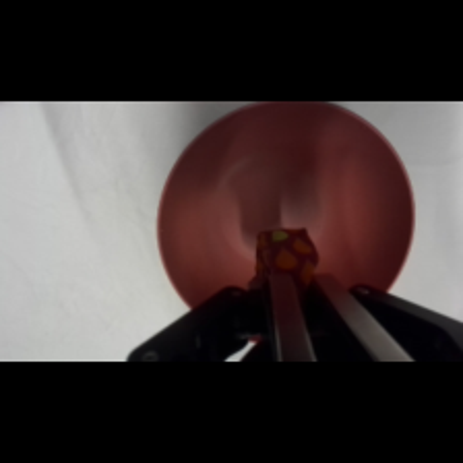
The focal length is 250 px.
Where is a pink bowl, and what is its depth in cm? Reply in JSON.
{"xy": [321, 170], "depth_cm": 20.5}
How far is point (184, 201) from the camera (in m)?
0.189
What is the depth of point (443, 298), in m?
0.240
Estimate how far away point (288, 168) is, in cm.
21.1
